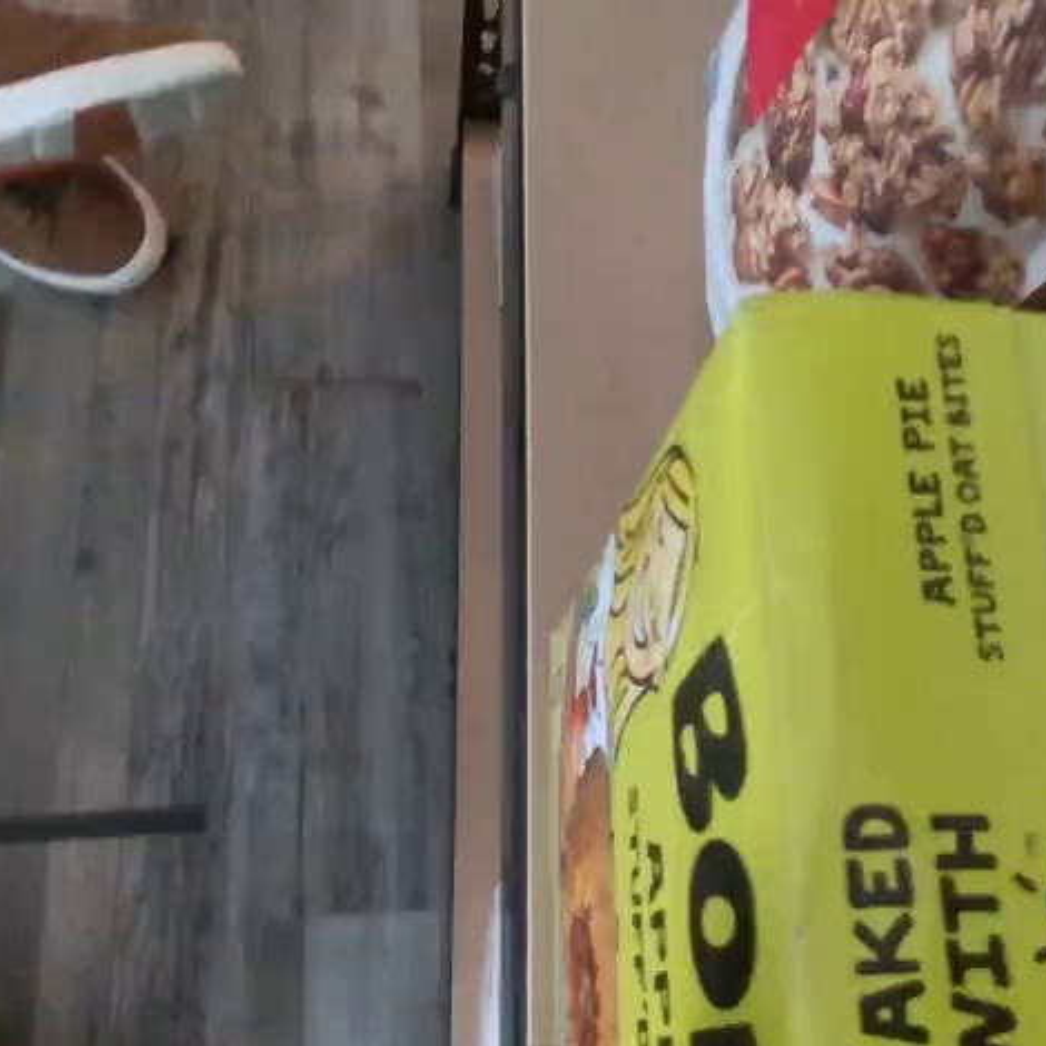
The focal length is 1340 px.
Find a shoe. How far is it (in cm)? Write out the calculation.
Position in the image: (76, 228)
Edge pixels: (61, 165), (61, 288)
Span in pixels = 288 - 165 = 123 px
True span ≈ 9.1 cm
Depth = focal length × true span / span in pixels = 1340 × 9.1 / 123 = 99.1 cm
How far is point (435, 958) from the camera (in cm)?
95.6
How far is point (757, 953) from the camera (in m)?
0.143
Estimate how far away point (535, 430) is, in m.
0.318
